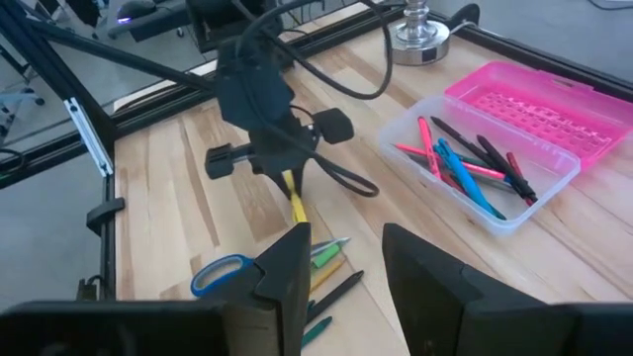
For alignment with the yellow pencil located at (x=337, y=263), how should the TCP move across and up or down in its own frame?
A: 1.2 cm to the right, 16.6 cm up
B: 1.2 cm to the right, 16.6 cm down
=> B
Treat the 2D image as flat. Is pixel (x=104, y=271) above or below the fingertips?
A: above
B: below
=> B
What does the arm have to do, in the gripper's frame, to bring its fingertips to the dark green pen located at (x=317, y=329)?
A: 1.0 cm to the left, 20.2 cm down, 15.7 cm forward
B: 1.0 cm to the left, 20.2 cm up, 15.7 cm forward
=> A
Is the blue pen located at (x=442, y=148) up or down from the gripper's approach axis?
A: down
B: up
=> A
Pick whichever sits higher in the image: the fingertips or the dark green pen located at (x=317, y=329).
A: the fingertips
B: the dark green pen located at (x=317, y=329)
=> A
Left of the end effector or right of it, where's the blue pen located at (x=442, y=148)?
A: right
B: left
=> A
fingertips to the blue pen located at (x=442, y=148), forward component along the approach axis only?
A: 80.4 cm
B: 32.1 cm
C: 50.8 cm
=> B
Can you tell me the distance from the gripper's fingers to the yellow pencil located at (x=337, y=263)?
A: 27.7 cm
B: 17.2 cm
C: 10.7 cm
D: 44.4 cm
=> A
